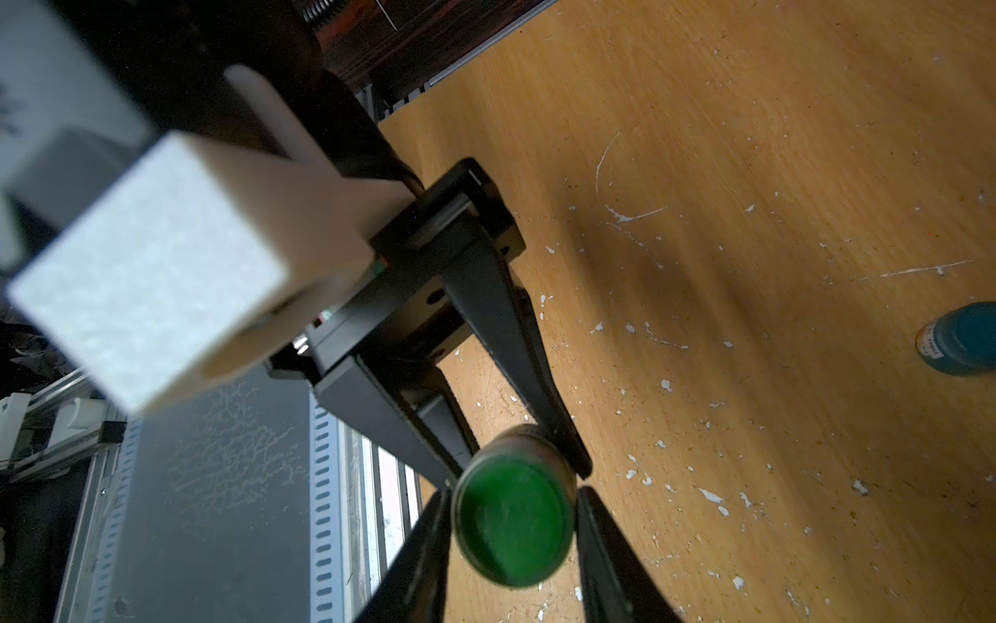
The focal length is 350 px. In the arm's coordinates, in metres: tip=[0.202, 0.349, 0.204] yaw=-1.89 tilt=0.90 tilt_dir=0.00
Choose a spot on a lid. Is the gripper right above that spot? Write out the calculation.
Lid: at (512, 523)
Spot straight below the gripper: (506, 507)
Error right in the image ≈ 0.005 m
Error up in the image ≈ -0.002 m
Image right, in the arm's axes = (cos(yaw), sin(yaw)) = (cos(-1.89), sin(-1.89)) = (-0.314, -0.949)
Image up, in the arm's axes = (-sin(yaw), cos(yaw)) = (0.949, -0.314)
Move = error right · image right + error up · image up = 0.005 · (-0.314, -0.949) + (-0.002) · (0.949, -0.314) = (-0.003, -0.004) m
Target = tip + move = (0.202, 0.349) + (-0.003, -0.004) = (0.199, 0.345) m
Distance to move = √((-0.003)² + (-0.004)²) = 0.005 m
Lined up (within 0.02 m)? 0.005 < 0.02, so yes
